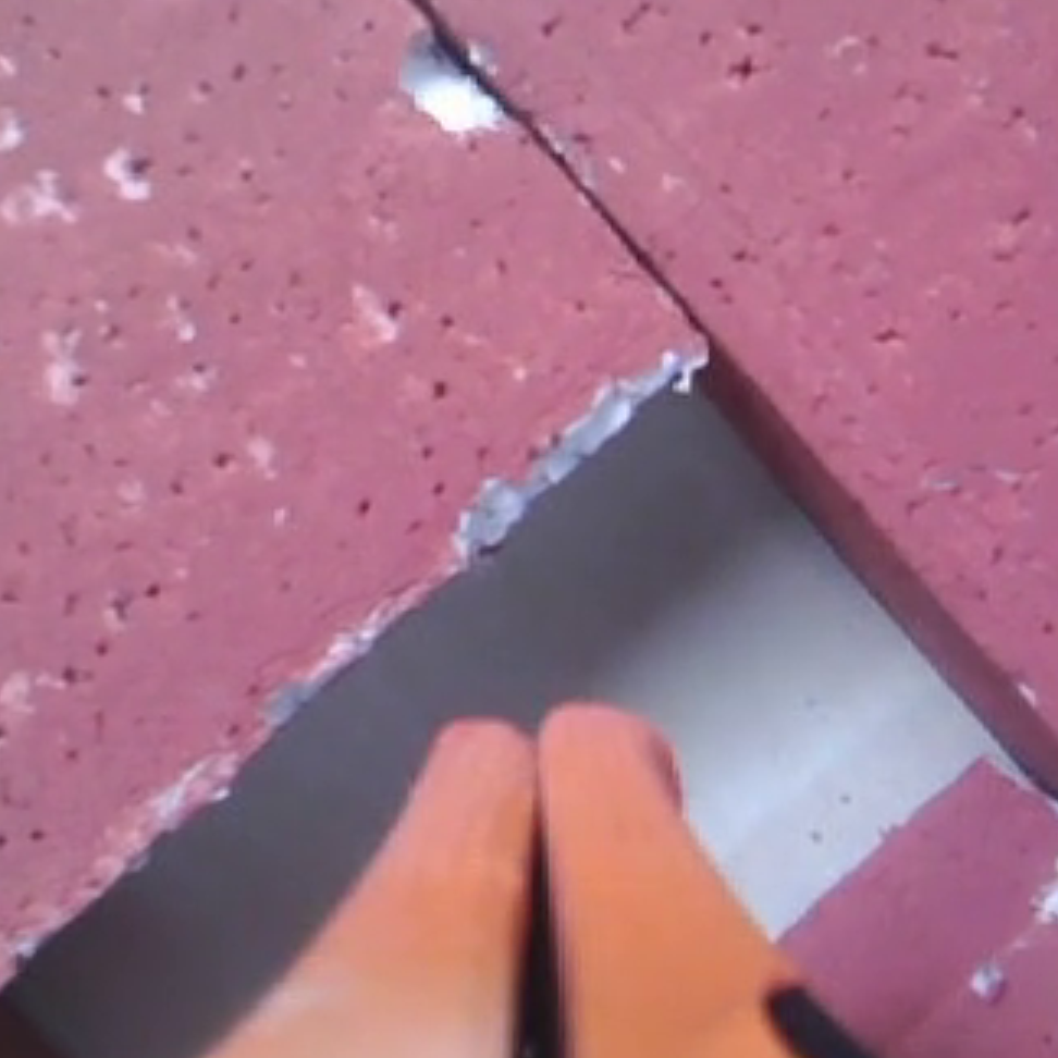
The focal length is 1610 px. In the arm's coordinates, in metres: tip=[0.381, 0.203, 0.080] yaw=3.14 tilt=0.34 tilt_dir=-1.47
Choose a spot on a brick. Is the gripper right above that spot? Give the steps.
Brick: pixel (31, 347)
Where the gripper would land: (561, 636)
Error right in the picture ≈ -0.056 m
Error up in the picture ≈ 0.037 m
Picture right, in the arm's axes = (cos(yaw), sin(yaw)) = (cos(3.14), sin(3.14)) = (-1.000, 0.002)
Picture up, in the arm's axes = (-sin(yaw), cos(yaw)) = (-0.002, -1.000)
Move = error right × picture right + error up × picture up = -0.056 × (-1.000, 0.002) + 0.037 × (-0.002, -1.000) = (0.056, -0.037) m
Goal = tip + move = (0.381, 0.203) + (0.056, -0.037) = (0.437, 0.166) m
Distance to move = √(0.056² + (-0.037)²) = 0.067 m
Lined up (within 0.02 m)? 0.067 ≥ 0.02, so no
